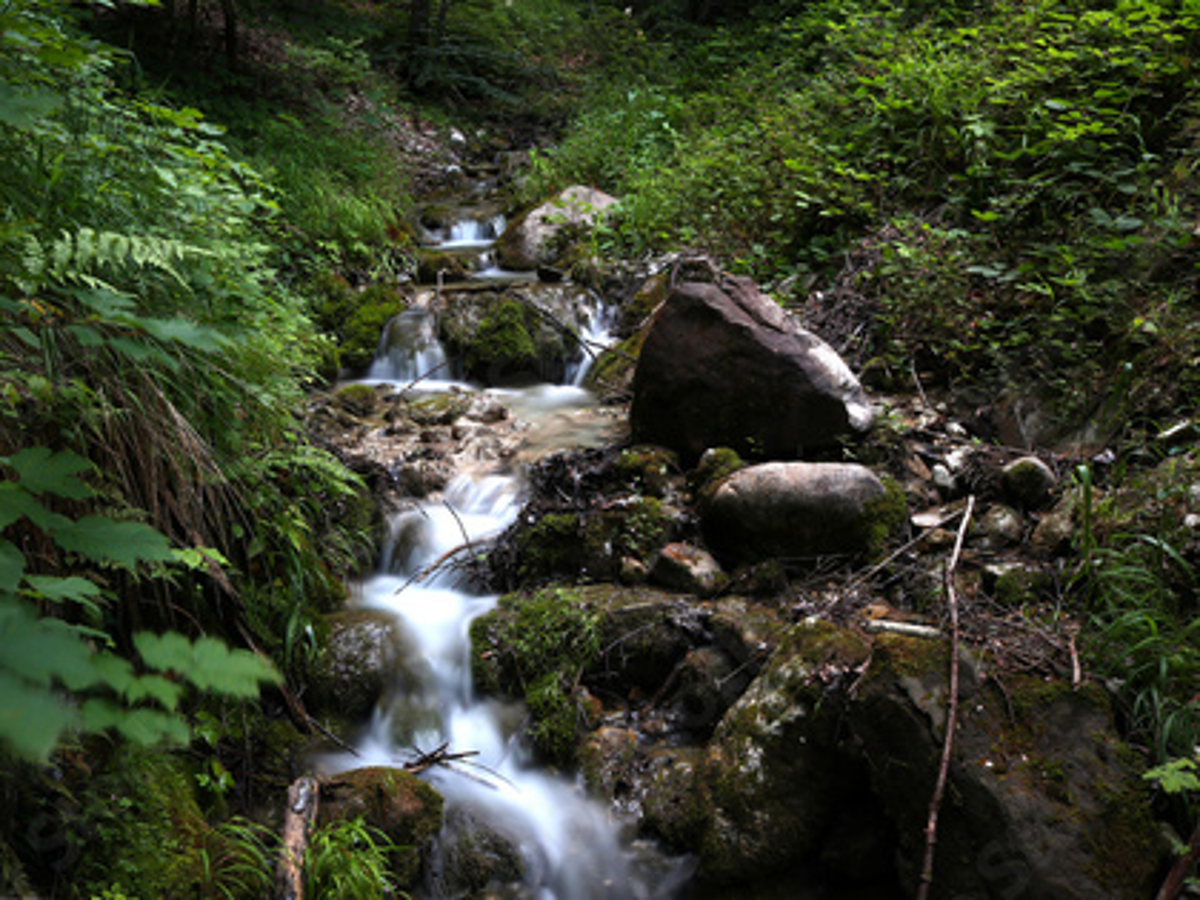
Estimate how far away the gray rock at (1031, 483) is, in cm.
372.7
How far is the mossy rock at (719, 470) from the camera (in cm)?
434.8
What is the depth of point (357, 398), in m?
6.396
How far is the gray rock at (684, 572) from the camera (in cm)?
396.7
